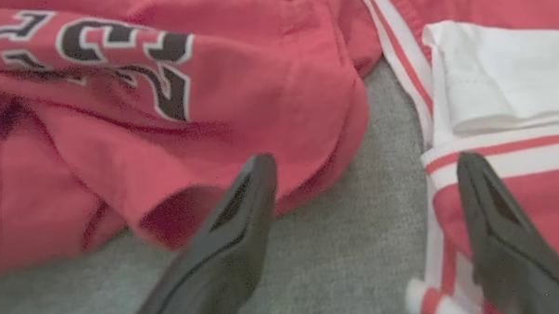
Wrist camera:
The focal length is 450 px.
### What is the distance between the camera and the spot at pixel (x=163, y=158)? A rough figure will do.
I'd estimate 11 centimeters.

### Could you tell me how far apart the spot at pixel (x=163, y=158) and the spot at pixel (x=277, y=18) really are? A rough figure will do.
I get 7 centimeters.

### Along the viewing direction, how far away is the spot at pixel (x=337, y=139)? A rough figure will do.
11 centimeters or so.

